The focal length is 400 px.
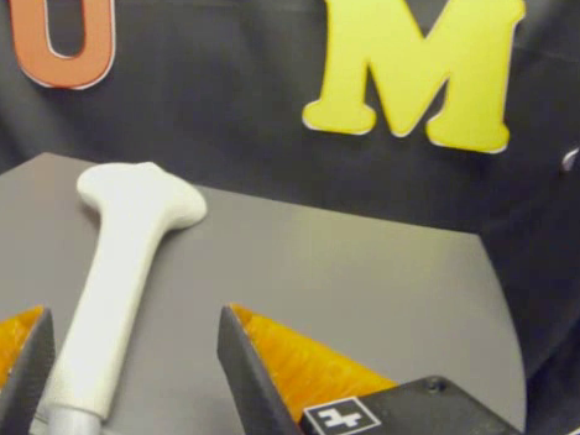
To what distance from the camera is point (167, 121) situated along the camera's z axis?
2.062ft

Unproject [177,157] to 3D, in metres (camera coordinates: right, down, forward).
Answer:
(-0.195, -0.120, 0.666)

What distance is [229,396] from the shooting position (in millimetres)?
195

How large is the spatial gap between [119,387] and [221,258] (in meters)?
0.15

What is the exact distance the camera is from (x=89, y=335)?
17.6 centimetres

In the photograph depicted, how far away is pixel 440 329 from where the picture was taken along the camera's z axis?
0.27 meters

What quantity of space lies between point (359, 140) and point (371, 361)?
0.48 meters

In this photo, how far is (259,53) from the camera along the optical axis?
566 mm

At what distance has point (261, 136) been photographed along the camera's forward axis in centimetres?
64.4

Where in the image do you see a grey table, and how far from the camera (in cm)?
(370, 287), 30.8 cm

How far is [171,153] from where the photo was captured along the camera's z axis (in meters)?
0.66

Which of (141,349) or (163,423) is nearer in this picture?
(163,423)

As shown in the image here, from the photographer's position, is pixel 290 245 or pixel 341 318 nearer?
pixel 341 318

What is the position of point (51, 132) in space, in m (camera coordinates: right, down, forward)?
(-0.442, -0.178, 0.633)

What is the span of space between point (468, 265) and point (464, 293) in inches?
1.91

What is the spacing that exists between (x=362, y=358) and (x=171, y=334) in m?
0.12

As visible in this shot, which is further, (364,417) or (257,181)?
(257,181)

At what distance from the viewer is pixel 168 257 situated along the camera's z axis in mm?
293
